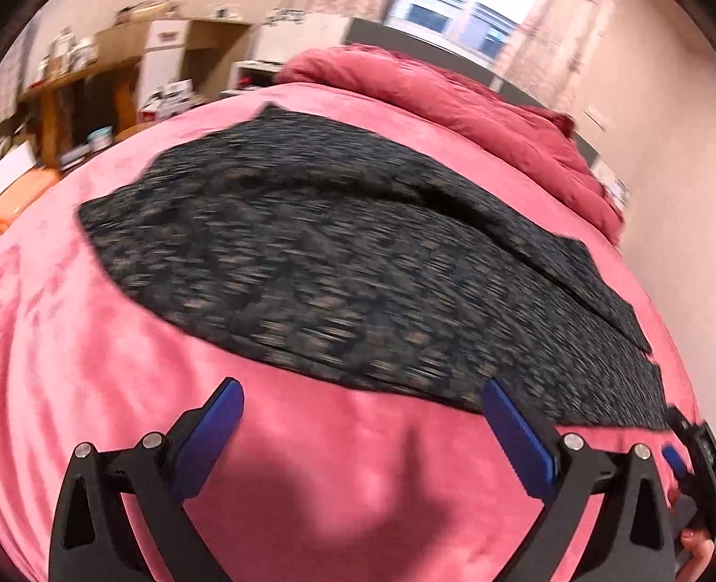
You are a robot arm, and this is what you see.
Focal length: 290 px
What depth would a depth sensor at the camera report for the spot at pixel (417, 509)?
Around 11.0 centimetres.
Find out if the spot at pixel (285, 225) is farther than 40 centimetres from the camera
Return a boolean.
False
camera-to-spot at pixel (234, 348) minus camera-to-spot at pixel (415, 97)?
Around -67.4 centimetres.
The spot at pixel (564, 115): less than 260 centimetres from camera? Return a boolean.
True
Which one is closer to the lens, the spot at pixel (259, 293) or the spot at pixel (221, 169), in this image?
The spot at pixel (259, 293).
